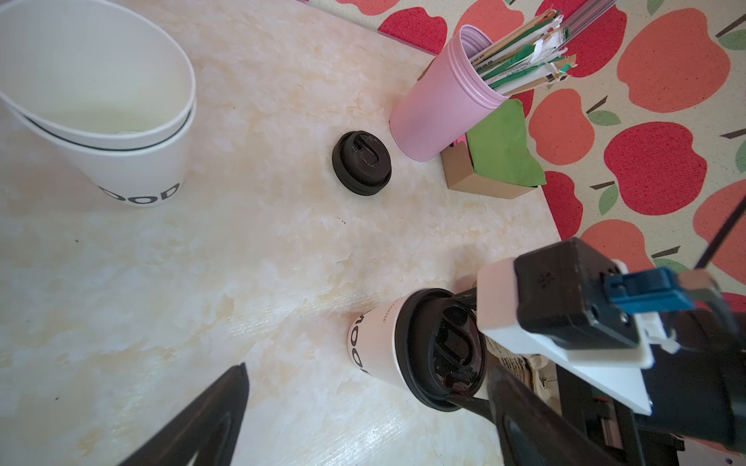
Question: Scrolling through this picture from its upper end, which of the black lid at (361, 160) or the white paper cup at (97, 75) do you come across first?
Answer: the white paper cup

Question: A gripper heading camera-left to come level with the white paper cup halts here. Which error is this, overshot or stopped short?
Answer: stopped short

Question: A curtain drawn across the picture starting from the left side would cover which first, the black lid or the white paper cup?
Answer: the white paper cup

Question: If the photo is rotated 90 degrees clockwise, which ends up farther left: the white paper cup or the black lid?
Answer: the black lid

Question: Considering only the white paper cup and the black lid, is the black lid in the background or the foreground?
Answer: the background

